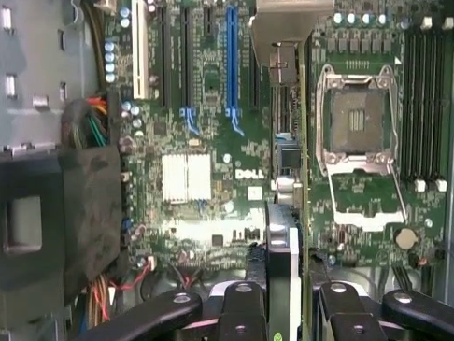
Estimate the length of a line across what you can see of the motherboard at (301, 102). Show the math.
Physical span ≈ 30.5 cm
Opposite edges: (120, 106), (448, 99)
Span in the image = √((448 - 120)² + (106 - 99)²) = 328 px
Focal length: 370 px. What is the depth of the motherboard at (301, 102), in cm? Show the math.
Depth = focal length × physical span / span in the image = 370 × 30.5 / 328 = 34.4 cm
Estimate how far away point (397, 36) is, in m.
0.341
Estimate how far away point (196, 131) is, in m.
0.325
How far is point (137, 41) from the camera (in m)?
0.322
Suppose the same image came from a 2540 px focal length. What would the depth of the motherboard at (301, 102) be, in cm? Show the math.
Depth = focal length × physical span / span in the image = 2540 × 30.5 / 328 = 236.2 cm
